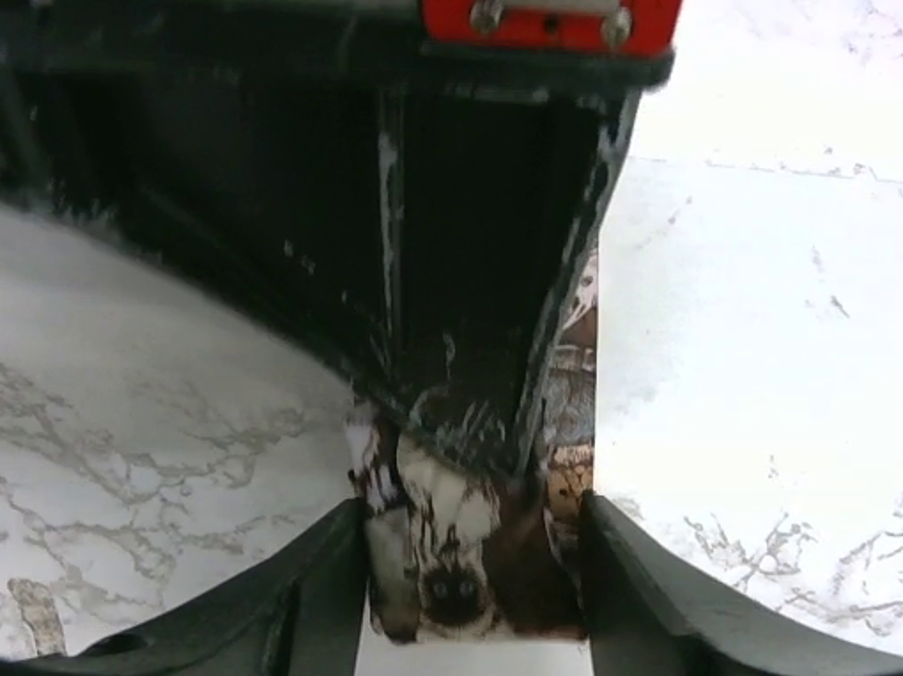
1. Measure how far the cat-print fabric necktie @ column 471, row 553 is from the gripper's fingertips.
Approximately 0.8 inches.
